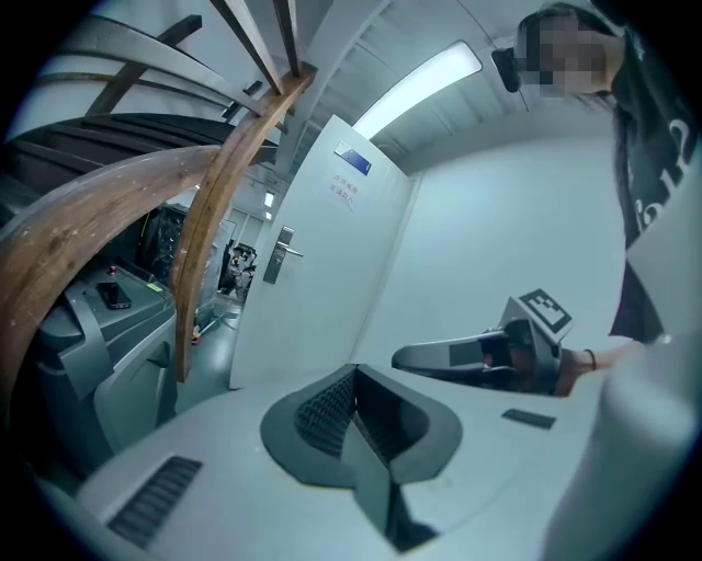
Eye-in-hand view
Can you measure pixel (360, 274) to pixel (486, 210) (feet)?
3 ft
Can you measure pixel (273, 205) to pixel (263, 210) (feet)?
1 ft
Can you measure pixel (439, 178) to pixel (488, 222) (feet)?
2 ft
